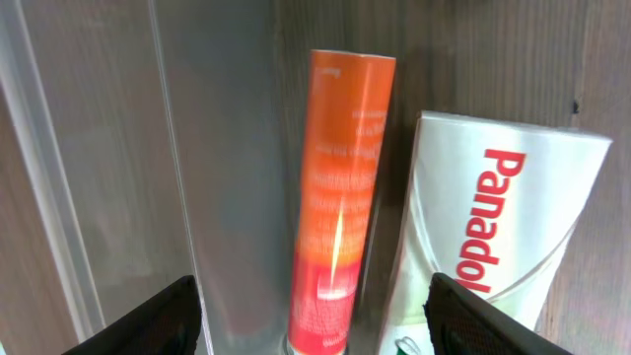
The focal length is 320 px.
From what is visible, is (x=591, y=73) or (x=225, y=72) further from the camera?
(x=225, y=72)

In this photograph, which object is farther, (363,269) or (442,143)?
(363,269)

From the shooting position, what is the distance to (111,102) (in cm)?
18.4

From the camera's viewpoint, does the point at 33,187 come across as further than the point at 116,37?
Yes

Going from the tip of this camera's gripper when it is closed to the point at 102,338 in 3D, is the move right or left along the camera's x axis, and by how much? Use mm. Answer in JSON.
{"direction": "left", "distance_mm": 40}

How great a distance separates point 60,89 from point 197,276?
143 millimetres

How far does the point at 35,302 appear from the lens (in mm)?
281

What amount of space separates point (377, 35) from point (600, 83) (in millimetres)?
79

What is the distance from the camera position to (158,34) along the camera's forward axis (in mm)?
160

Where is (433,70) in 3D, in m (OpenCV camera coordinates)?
(0.045, -0.042, 0.123)

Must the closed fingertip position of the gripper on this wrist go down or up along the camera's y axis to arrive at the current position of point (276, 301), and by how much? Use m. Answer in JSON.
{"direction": "down", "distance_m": 0.037}

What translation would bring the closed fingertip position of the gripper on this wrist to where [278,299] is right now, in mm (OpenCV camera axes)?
(-21, 35, 87)

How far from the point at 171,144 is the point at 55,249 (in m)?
0.16

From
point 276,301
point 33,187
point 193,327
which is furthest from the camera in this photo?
point 33,187

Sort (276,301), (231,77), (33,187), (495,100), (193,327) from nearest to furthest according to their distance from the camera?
1. (193,327)
2. (495,100)
3. (231,77)
4. (276,301)
5. (33,187)

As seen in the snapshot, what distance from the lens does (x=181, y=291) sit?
84 millimetres

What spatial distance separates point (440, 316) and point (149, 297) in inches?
8.20

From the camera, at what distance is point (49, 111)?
0.673 feet

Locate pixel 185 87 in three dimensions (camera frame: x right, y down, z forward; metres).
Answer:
(-0.067, -0.047, 0.164)

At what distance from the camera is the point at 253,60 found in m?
0.15

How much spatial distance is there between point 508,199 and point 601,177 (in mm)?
43

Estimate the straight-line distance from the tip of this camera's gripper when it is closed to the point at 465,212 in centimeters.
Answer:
5.8

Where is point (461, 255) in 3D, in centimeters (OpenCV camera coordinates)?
(5.1, 2.7, 11.2)

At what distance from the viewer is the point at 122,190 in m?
0.20

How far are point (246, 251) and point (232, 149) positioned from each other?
59mm

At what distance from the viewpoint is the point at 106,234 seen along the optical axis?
22.0 cm

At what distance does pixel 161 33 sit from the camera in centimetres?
16.0
